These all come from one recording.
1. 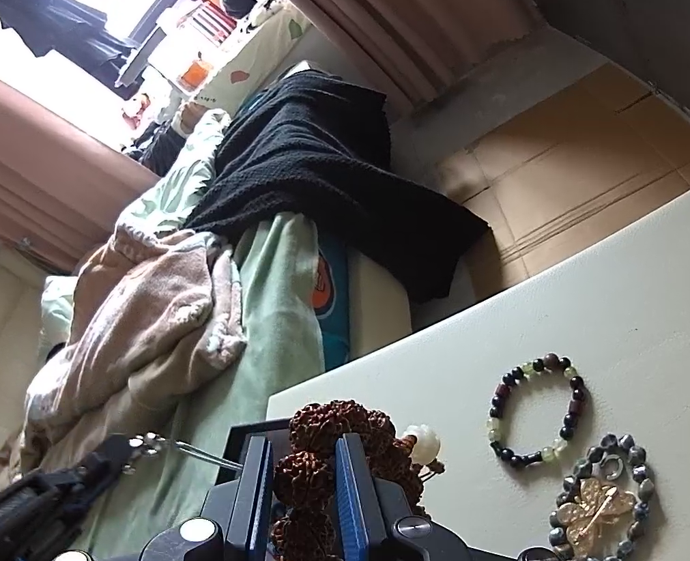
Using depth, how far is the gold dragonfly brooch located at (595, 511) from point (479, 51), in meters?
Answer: 1.54
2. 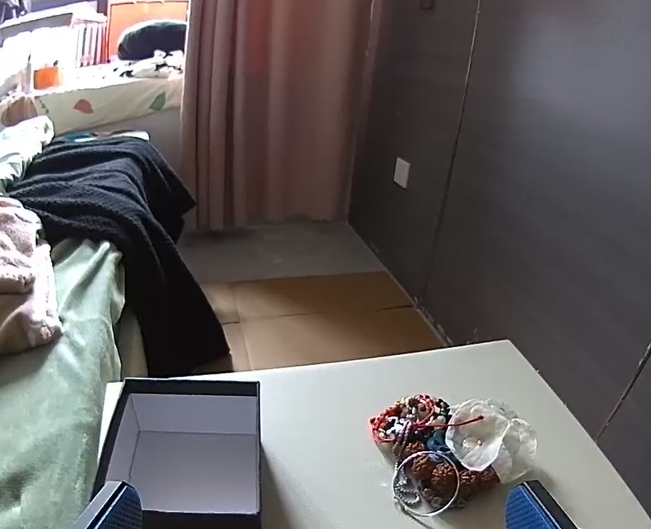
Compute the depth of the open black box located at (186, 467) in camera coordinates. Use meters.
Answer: 0.29
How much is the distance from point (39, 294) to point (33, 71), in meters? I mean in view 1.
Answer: 1.30
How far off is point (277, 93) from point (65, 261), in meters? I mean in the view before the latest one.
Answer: 1.70
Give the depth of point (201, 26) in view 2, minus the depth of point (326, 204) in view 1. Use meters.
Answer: 0.61
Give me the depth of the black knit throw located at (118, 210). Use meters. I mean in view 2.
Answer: 0.69
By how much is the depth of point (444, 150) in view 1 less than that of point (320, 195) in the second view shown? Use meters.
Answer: 0.49
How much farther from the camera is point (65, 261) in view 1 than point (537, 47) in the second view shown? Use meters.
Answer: 1.19
